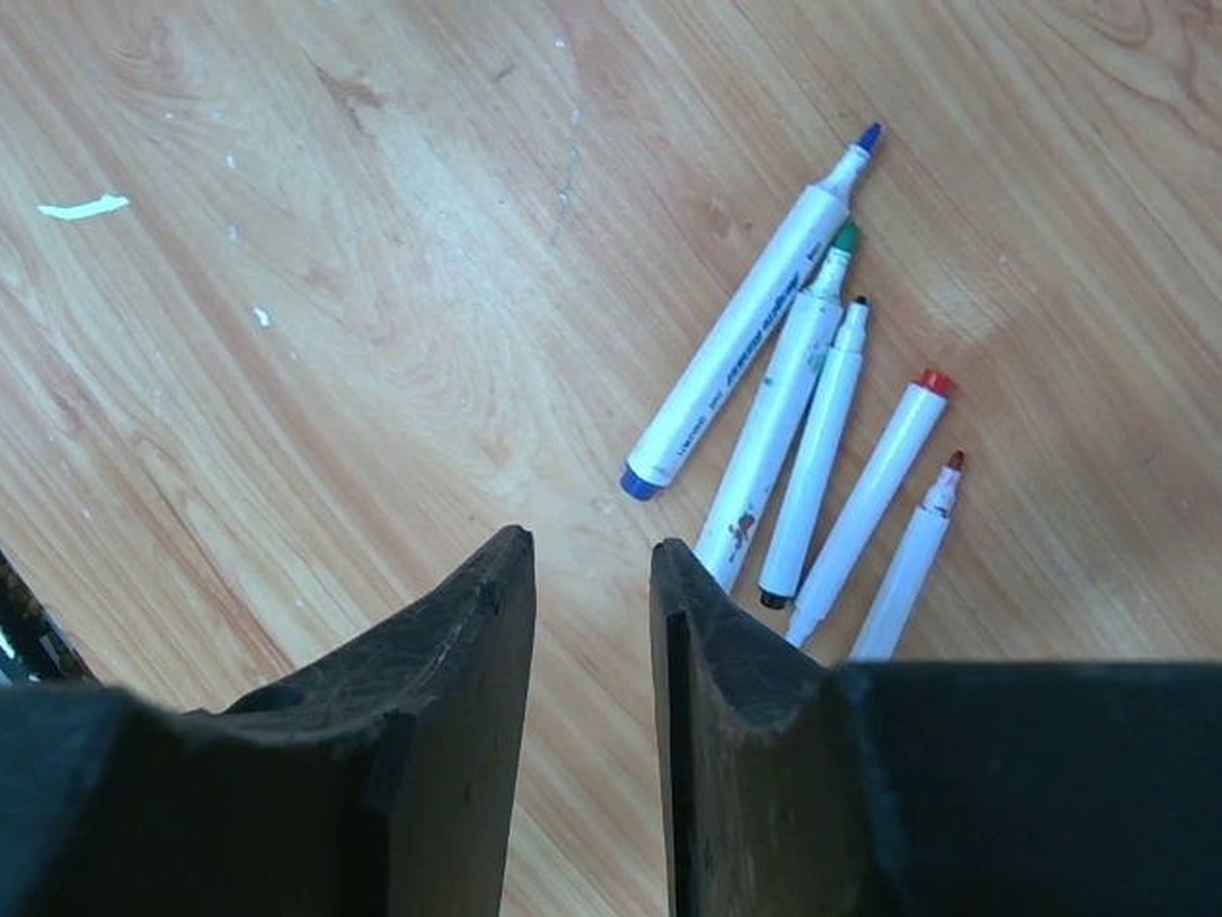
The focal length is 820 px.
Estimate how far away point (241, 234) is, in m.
0.247
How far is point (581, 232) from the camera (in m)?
0.225
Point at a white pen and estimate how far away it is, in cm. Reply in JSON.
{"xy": [841, 367], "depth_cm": 20.8}
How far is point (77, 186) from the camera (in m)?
0.257
